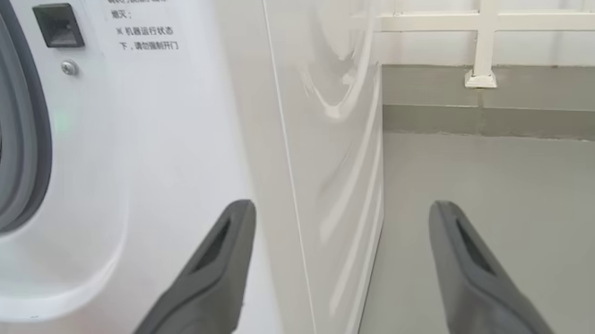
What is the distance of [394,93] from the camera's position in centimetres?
110.1

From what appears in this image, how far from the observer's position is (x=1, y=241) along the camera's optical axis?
36.4 centimetres

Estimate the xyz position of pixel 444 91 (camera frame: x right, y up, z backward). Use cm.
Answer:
(36.1, 18.6, -107.7)

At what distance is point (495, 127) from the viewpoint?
1004 mm

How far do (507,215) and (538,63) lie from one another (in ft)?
1.90

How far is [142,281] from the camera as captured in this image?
30.0 centimetres

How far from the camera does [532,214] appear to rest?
77.1 cm

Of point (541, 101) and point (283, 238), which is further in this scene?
point (541, 101)

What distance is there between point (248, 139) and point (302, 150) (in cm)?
8.2

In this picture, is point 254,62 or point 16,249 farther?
point 16,249

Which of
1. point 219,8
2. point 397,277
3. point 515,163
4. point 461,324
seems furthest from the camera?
point 515,163

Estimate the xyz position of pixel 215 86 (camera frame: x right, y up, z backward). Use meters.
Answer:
(-0.037, 0.036, -0.203)

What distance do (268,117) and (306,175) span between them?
7.9 cm

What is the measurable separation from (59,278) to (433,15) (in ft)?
3.20

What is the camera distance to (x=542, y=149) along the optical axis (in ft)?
3.11

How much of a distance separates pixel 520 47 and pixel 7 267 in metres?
1.19

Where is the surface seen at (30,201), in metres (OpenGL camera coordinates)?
(-0.190, -0.025, -0.323)

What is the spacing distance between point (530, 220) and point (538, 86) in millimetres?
449

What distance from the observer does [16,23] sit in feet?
0.80

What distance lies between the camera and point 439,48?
115.9 centimetres

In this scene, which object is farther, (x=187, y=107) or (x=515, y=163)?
(x=515, y=163)

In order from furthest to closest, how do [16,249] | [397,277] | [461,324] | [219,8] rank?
[397,277], [16,249], [219,8], [461,324]

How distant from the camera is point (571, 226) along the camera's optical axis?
0.73 meters
